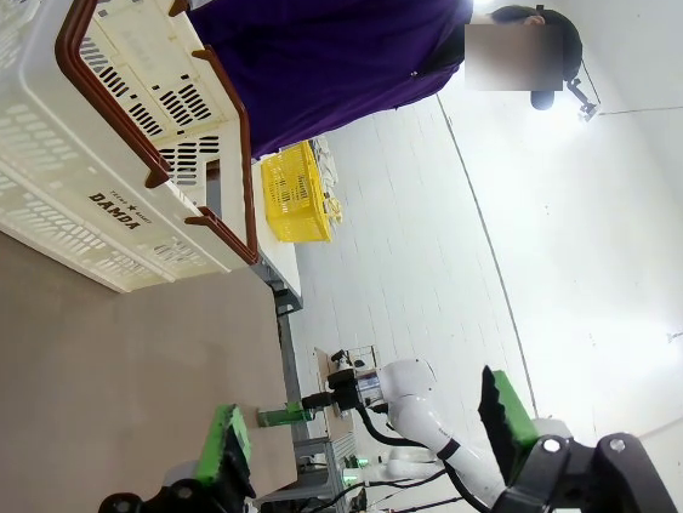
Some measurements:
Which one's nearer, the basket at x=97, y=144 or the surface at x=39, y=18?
the surface at x=39, y=18

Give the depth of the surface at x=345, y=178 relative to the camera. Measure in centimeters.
Somewhere near 484.4 cm.

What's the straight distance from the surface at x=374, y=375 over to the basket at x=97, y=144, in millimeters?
Close to 837 mm.

